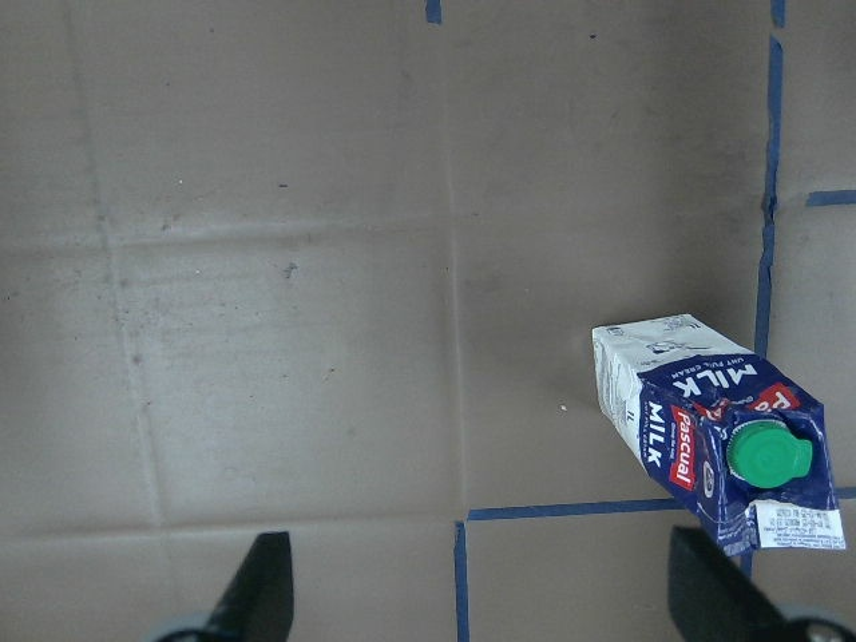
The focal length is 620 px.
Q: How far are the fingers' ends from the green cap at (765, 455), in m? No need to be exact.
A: 0.19 m.
